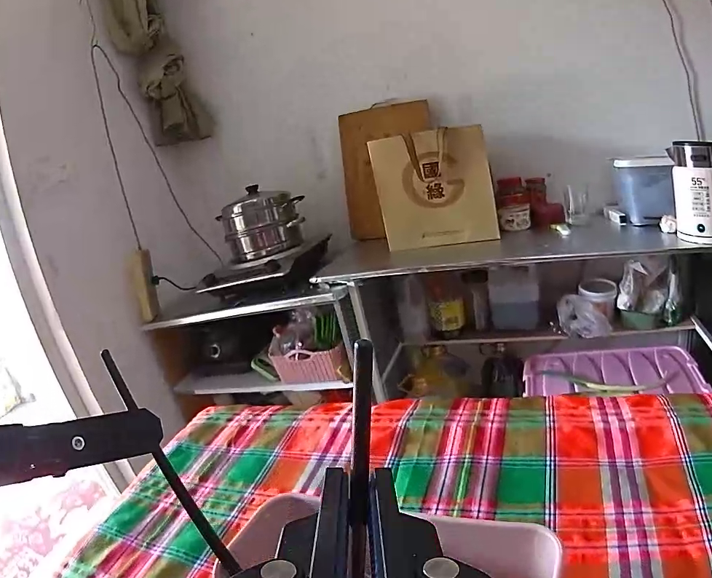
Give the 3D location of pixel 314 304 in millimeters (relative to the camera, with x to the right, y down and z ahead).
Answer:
(-105, 39, 1143)

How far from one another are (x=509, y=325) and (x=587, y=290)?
0.278 m

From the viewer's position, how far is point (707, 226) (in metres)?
0.792

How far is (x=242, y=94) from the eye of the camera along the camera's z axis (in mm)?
1531

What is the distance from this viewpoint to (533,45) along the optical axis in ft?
3.906

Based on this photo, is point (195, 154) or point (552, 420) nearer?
point (552, 420)

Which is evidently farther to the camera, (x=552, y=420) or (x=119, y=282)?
(x=119, y=282)

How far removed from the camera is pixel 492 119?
1.315 m

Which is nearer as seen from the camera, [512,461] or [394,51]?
[512,461]

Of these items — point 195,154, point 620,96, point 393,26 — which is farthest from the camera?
point 195,154

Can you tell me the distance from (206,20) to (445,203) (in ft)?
3.912

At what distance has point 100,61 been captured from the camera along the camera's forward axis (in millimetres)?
1227

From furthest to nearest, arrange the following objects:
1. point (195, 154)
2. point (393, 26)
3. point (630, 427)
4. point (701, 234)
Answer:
point (195, 154) > point (393, 26) > point (701, 234) > point (630, 427)

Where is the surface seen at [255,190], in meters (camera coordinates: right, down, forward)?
(-0.306, -0.313, 1.351)

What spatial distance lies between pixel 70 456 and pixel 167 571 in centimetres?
28.3

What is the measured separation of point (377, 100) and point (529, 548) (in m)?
1.461

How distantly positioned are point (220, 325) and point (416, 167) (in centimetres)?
82.1

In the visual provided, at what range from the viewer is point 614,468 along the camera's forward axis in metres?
0.330

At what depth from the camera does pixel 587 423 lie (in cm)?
39.7

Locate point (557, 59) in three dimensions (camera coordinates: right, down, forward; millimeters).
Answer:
(618, -752, 1179)

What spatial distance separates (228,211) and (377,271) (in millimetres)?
544

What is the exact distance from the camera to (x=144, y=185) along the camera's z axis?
55.69 inches

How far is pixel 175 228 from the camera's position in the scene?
154.6cm
